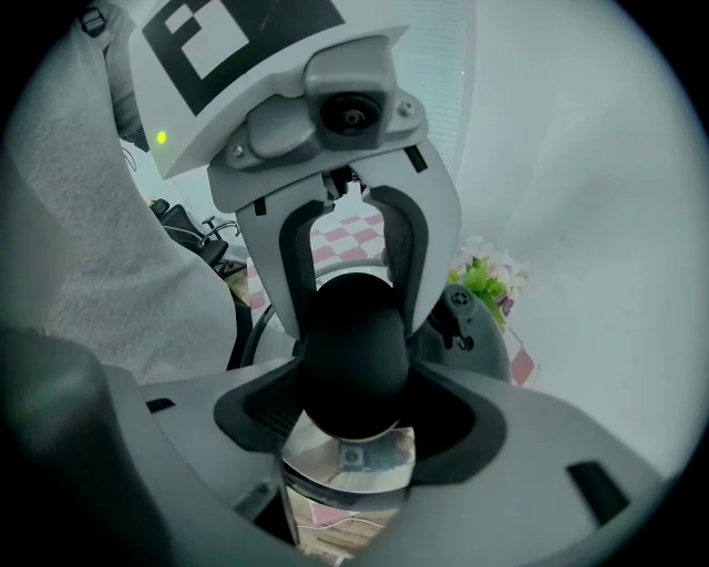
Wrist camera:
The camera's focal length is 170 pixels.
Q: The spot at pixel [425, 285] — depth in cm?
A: The camera is 10.5 cm from the spot at pixel [425, 285].
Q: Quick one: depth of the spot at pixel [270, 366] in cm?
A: About 7.0 cm.
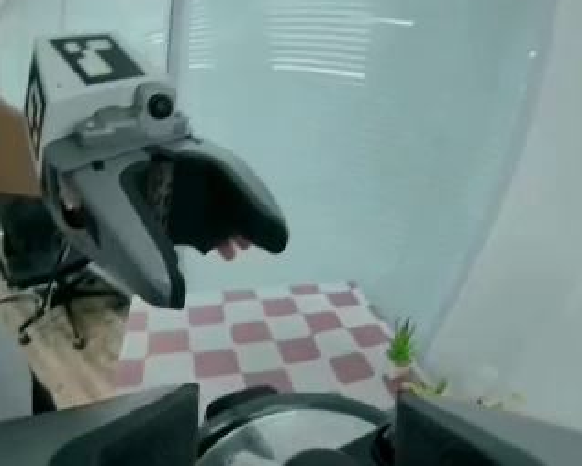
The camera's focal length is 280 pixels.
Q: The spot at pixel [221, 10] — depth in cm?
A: The camera is 73.4 cm from the spot at pixel [221, 10].
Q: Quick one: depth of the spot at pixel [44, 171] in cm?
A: About 13.0 cm.
